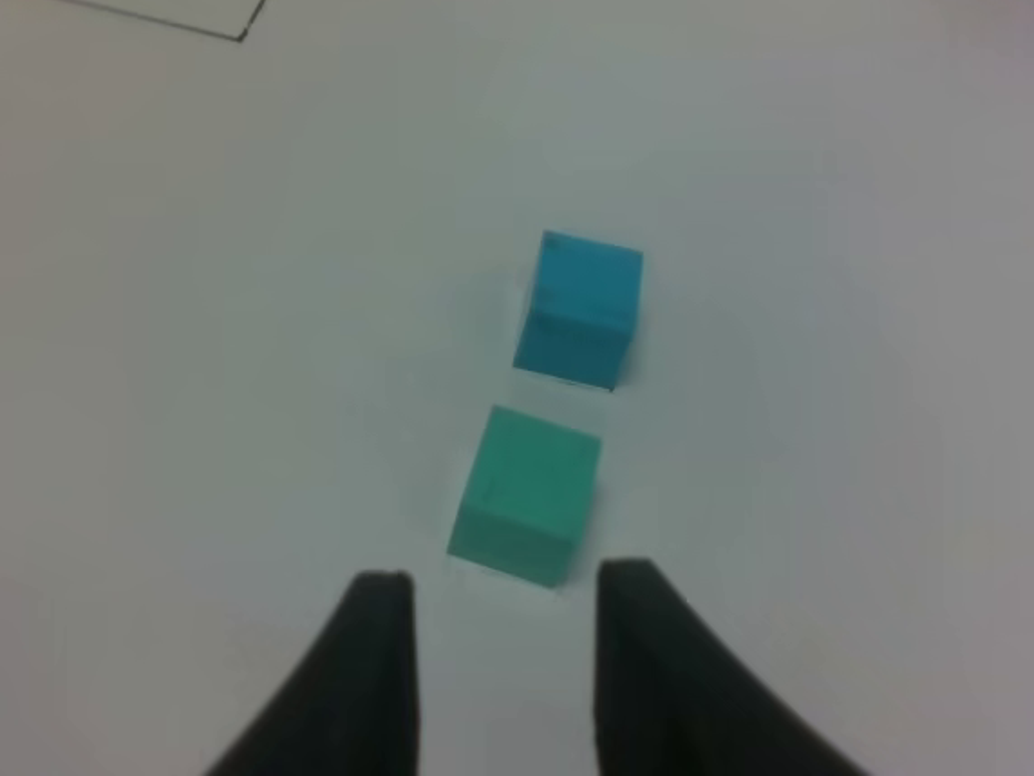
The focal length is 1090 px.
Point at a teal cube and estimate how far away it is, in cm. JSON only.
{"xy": [528, 494], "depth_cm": 35.8}
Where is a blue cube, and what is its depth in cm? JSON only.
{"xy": [584, 304], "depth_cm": 40.7}
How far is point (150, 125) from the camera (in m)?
0.49
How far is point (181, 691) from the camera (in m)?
0.34
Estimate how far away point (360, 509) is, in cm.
38.6
